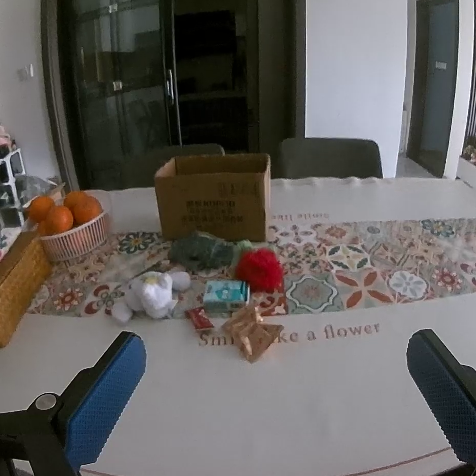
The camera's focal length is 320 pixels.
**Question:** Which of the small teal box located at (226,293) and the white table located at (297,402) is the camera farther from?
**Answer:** small teal box

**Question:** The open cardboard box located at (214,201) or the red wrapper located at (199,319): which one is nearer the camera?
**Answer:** red wrapper

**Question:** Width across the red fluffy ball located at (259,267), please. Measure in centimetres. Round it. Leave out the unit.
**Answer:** 8

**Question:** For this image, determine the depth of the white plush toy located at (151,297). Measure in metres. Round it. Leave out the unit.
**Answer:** 0.45

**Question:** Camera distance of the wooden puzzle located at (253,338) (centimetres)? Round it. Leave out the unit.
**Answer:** 43

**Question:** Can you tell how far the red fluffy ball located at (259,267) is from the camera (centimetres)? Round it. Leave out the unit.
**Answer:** 52

